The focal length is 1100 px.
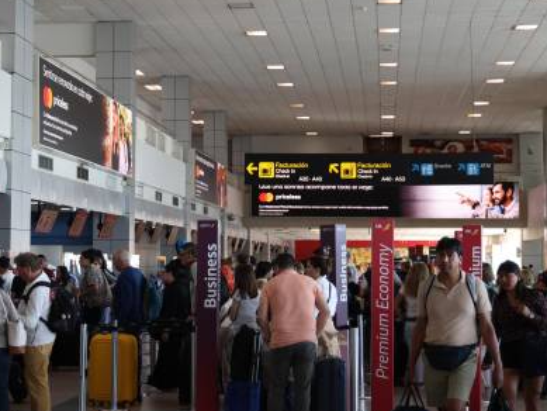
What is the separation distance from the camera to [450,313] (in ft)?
22.3

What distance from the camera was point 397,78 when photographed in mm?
26608

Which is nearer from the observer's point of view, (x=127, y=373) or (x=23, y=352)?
(x=23, y=352)

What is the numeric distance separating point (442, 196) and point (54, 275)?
43.4 ft

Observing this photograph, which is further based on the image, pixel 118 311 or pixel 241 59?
pixel 241 59

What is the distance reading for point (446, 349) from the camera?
6.76m

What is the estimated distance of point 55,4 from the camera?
19.5 m

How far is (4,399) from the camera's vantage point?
849 centimetres

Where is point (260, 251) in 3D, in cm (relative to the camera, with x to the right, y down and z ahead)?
(-49, 175, 4188)

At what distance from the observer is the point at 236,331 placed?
936cm

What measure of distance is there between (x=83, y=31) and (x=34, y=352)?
43.3 feet

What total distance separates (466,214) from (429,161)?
217cm

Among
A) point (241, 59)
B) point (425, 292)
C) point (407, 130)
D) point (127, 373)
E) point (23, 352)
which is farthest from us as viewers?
point (407, 130)

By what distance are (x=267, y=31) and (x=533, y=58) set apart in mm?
6518

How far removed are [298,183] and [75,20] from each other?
8107mm

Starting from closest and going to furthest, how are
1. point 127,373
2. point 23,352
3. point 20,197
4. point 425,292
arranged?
point 425,292 < point 23,352 < point 127,373 < point 20,197

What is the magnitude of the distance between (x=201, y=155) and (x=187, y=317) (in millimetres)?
16955

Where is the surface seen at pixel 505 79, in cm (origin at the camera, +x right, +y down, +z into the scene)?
(561, -305, 2694)

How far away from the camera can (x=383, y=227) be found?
9171mm

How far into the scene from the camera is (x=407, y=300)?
42.2 feet

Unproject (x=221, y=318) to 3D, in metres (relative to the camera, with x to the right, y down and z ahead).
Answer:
(-0.52, 1.13, 10.93)

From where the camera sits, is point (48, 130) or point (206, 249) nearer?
point (206, 249)

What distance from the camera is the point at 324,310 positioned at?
8.67m
